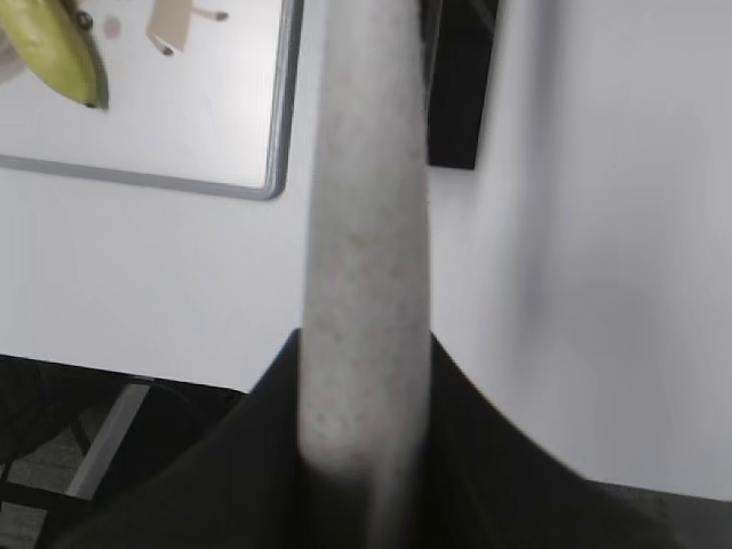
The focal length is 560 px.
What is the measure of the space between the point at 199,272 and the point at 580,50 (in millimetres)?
264

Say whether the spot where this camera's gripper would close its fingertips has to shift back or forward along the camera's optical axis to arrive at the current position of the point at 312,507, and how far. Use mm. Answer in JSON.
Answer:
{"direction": "back", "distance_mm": 49}

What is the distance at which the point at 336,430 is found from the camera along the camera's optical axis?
68 millimetres

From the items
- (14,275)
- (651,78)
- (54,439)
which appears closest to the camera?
(651,78)

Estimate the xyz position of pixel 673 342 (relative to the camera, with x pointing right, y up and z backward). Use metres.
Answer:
(0.182, -0.054, -0.338)

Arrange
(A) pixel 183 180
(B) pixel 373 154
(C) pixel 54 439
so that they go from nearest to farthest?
(B) pixel 373 154 → (A) pixel 183 180 → (C) pixel 54 439

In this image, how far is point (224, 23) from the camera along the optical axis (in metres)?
0.33

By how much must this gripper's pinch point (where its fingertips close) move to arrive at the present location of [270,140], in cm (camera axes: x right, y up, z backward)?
(-5.8, 9.3, -21.7)

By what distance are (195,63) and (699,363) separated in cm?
34.9

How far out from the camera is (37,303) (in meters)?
0.38

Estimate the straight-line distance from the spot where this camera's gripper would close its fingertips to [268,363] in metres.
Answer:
0.26

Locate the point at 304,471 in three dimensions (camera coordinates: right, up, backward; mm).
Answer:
(-8, -28, -73)

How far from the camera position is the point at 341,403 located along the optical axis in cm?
6.8

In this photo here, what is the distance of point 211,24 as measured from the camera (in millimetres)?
330

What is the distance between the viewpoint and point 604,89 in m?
0.32

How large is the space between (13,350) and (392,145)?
414 mm

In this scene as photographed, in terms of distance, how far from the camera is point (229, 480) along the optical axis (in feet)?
0.22

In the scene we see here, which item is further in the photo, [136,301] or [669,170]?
[136,301]

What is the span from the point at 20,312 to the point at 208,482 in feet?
1.26

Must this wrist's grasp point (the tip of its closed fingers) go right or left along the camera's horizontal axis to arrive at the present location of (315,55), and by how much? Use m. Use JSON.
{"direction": "left", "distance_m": 0.030}

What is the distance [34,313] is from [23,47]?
173 millimetres

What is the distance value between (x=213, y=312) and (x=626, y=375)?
0.26 metres

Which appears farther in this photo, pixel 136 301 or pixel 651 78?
pixel 136 301

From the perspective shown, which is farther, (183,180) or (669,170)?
(183,180)

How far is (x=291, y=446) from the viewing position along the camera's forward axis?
0.08 meters

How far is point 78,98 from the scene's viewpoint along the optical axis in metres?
0.33

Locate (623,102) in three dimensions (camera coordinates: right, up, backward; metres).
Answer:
(0.144, 0.085, -0.318)
